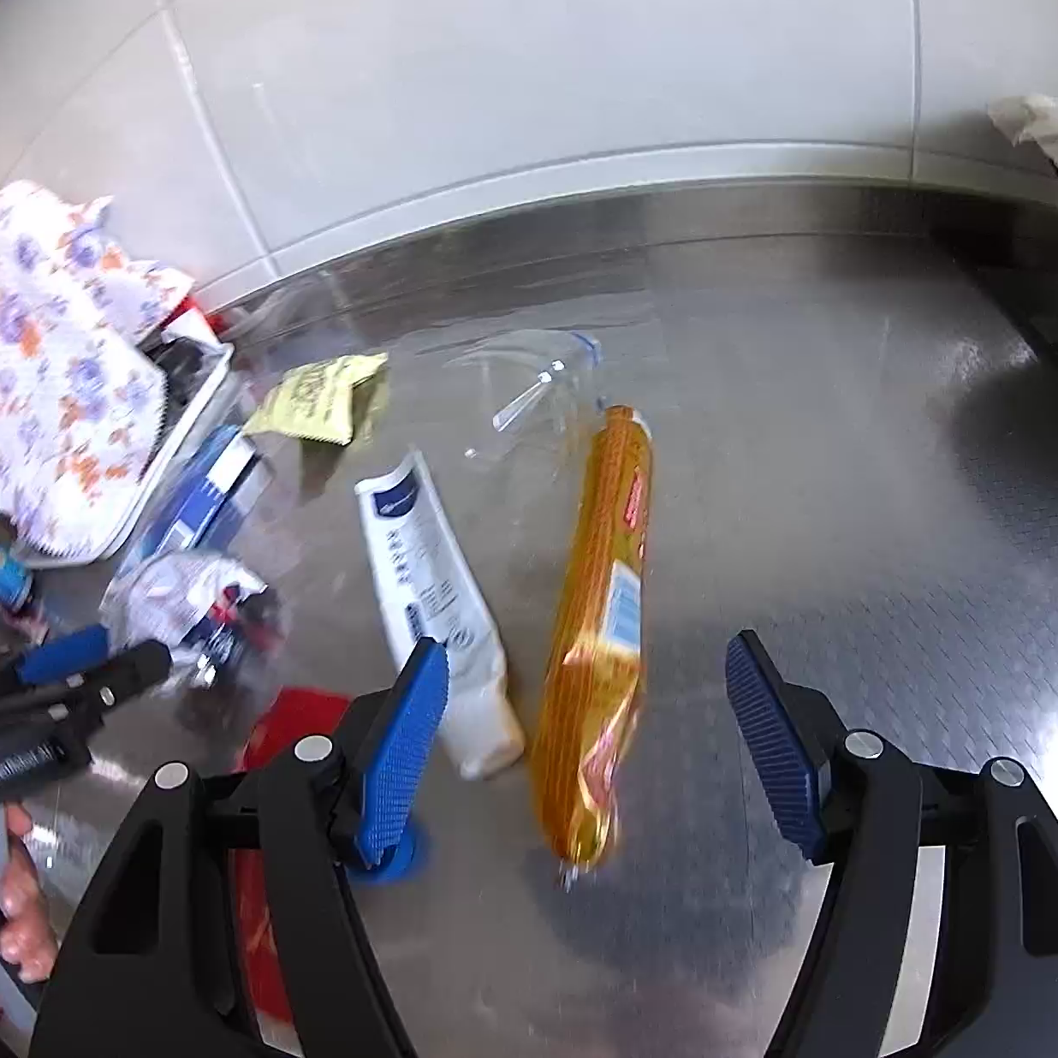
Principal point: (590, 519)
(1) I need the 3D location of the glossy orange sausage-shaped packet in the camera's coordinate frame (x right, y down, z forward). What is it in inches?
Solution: 0.1, 1.4, 6.6
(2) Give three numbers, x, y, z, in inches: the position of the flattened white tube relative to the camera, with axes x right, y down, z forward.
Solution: -2.5, 1.3, 8.2
